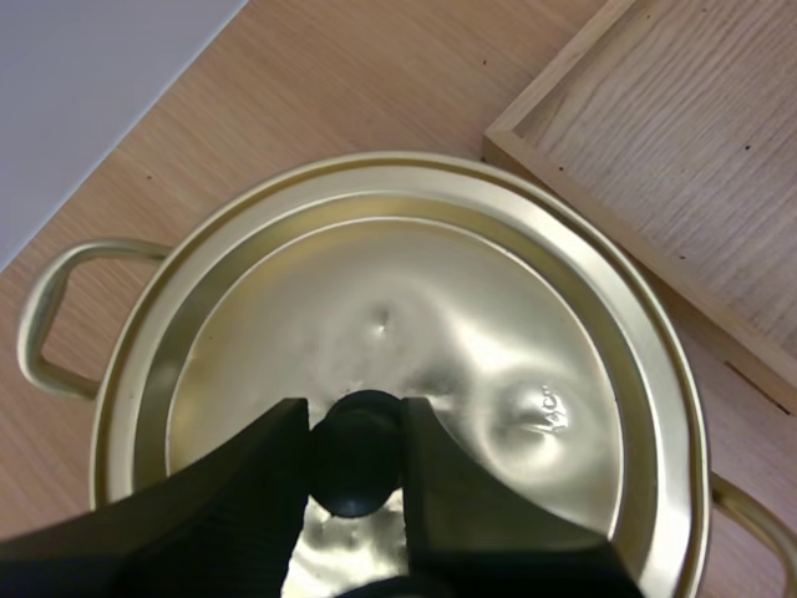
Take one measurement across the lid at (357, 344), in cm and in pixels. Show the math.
Actual size: about 16.2 cm
Endpoints: (136, 308), (697, 401)
Apparent size = sqrt((697 - 136)^2 + (401 - 308)^2) = 569 px
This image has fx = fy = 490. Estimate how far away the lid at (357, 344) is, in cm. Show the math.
Depth = focal length * actual size / apparent size = 490 * 16.2 / 569 = 14.0 cm
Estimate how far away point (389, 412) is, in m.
0.117
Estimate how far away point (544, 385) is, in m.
0.132
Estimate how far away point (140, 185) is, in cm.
24.2
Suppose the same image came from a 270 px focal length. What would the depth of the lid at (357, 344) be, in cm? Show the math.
Depth = focal length * actual size / apparent size = 270 * 16.2 / 569 = 7.7 cm
